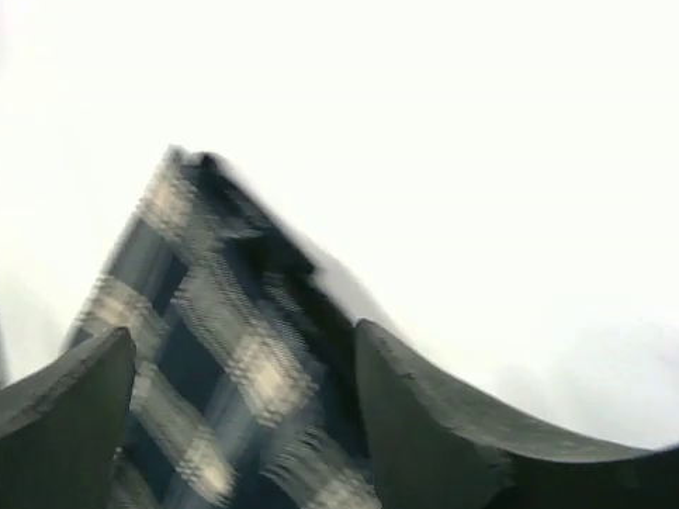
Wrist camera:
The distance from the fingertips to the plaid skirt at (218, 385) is 14.1cm.
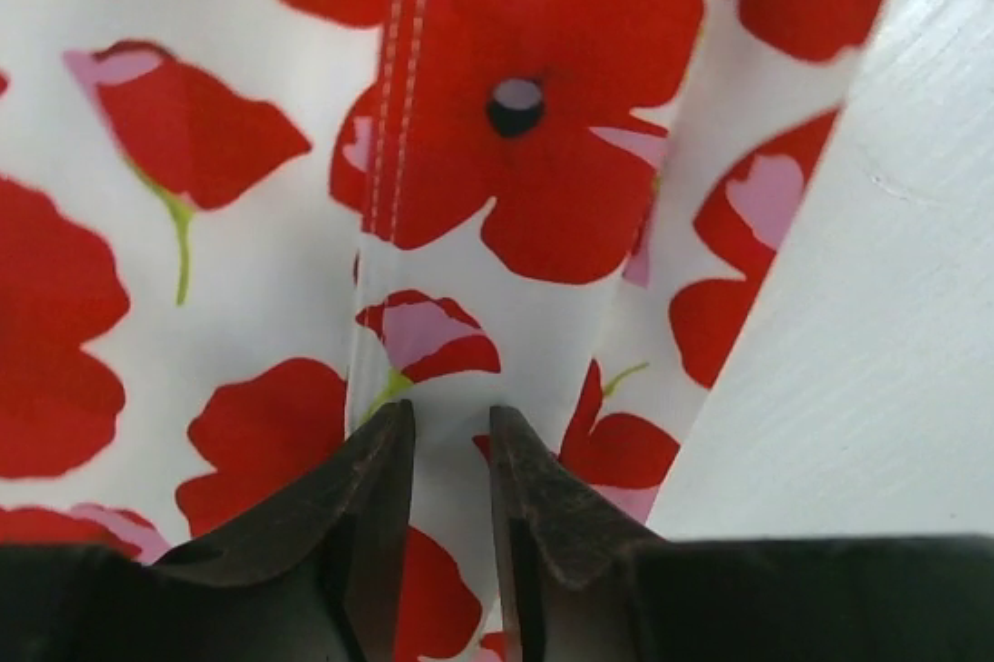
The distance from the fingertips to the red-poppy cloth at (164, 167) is 7.3cm.
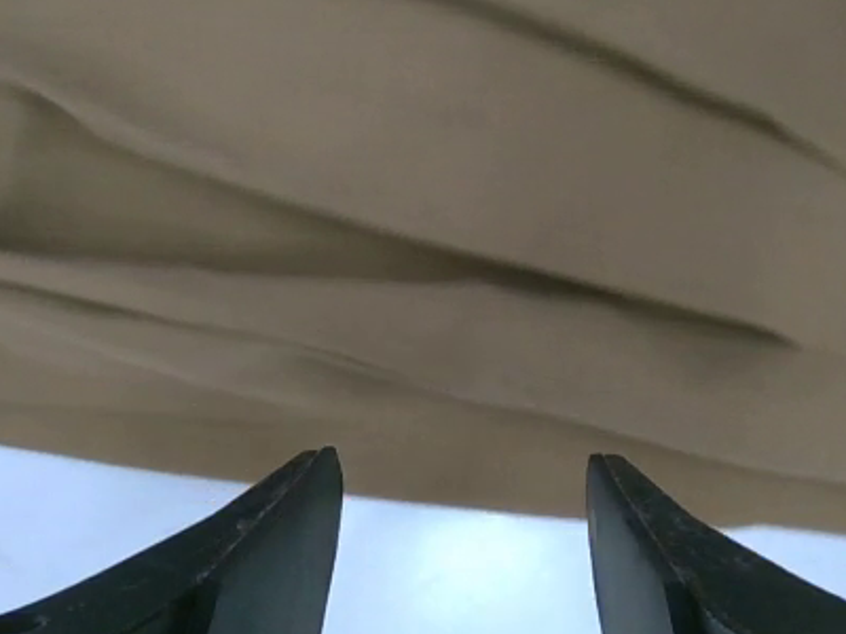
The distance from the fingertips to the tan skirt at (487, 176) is 10.6cm.
